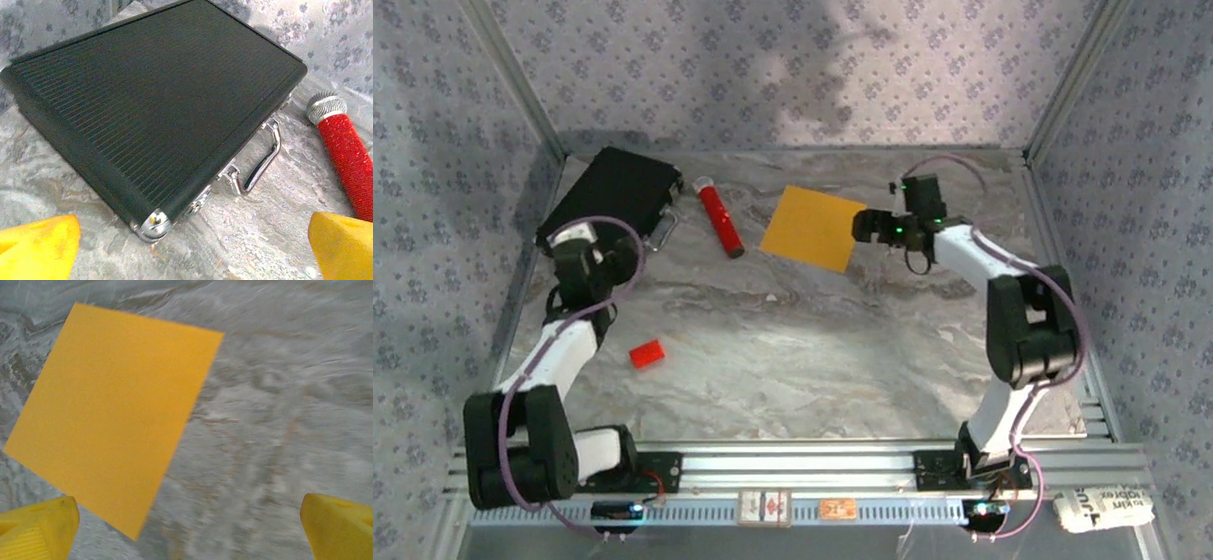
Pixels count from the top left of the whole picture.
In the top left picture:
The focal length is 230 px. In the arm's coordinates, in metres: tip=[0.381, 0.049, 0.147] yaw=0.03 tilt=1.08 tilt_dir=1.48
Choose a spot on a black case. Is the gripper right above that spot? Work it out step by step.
Black case: at (151, 111)
Spot straight below the gripper: (158, 267)
Gap right in the picture: about -0.024 m
Gap up in the picture: about 0.115 m
Picture right, in the arm's axes = (cos(yaw), sin(yaw)) = (cos(0.03), sin(0.03)) = (1.000, 0.030)
Picture up, in the arm's axes = (-sin(yaw), cos(yaw)) = (-0.030, 1.000)
Move = gap right * picture right + gap up * picture up = -0.024 * (1.000, 0.030) + 0.115 * (-0.030, 1.000) = (-0.027, 0.114) m
New position = tip + move = (0.381, 0.049) + (-0.027, 0.114) = (0.354, 0.163) m
Distance to move = sqrt((-0.027)^2 + 0.114^2) = 0.117 m
Lined up (within 0.02 m)? 0.117 >= 0.02, so no
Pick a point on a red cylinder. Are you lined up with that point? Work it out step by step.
Red cylinder: at (344, 157)
Spot straight below the gripper: (158, 267)
Gap right in the picture: about 0.214 m
Gap up in the picture: about 0.121 m
Picture right, in the arm's axes = (cos(yaw), sin(yaw)) = (cos(0.03), sin(0.03)) = (1.000, 0.030)
Picture up, in the arm's axes = (-sin(yaw), cos(yaw)) = (-0.030, 1.000)
Move = gap right * picture right + gap up * picture up = 0.214 * (1.000, 0.030) + 0.121 * (-0.030, 1.000) = (0.210, 0.127) m
New position = tip + move = (0.381, 0.049) + (0.210, 0.127) = (0.591, 0.176) m
Distance to move = sqrt(0.210^2 + 0.127^2) = 0.245 m
Lined up (within 0.02 m)? 0.245 >= 0.02, so no
